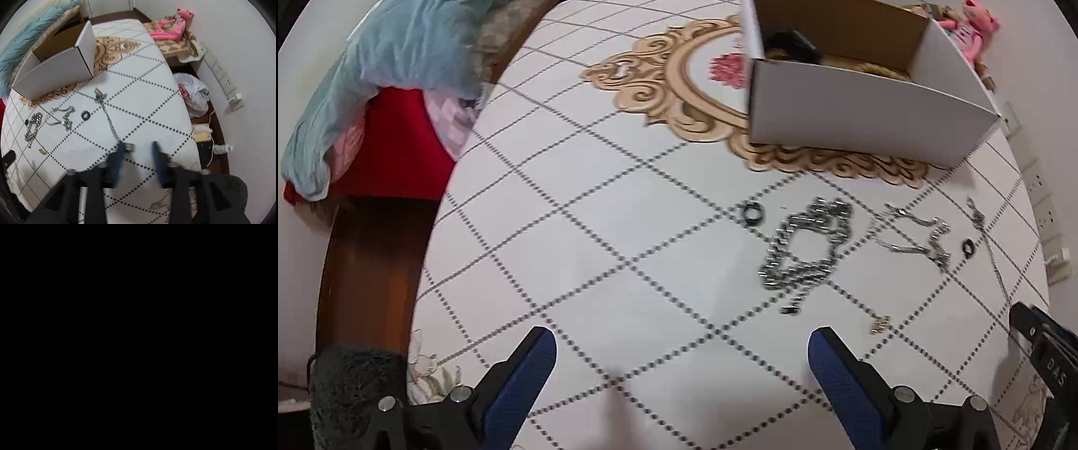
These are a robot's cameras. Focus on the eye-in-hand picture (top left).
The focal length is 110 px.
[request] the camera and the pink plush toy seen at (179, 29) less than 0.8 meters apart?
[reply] Yes.
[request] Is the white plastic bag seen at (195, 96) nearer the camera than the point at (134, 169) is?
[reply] No.
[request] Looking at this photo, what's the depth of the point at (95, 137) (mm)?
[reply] The camera is 131 millimeters from the point at (95, 137).
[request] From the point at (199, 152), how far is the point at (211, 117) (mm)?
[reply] Roughly 235 millimeters in a straight line.
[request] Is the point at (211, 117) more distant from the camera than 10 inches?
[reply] Yes.
